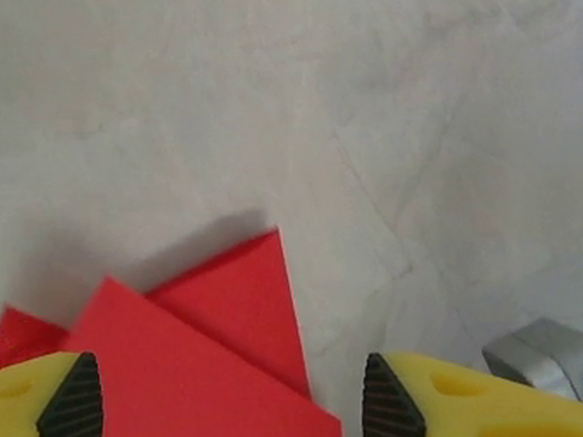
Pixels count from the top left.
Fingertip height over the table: 5.9 cm
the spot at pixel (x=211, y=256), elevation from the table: 0.0 cm
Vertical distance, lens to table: 13.0 cm
